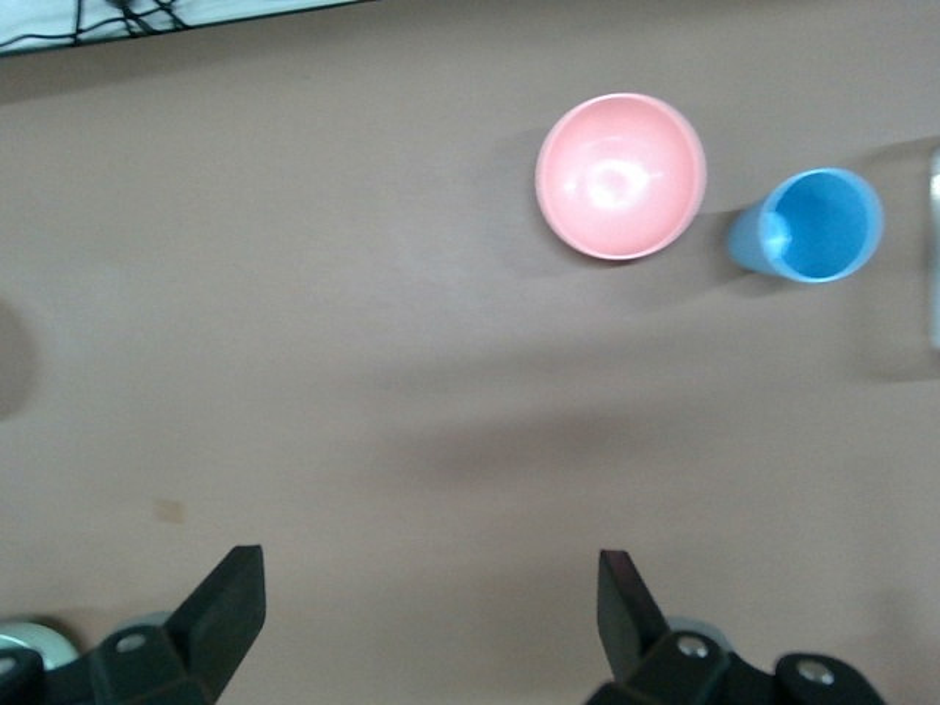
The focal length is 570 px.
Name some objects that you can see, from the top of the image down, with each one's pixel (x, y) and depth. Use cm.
- pink bowl: [620, 176], 51.1 cm
- blue plastic cup: [823, 225], 46.2 cm

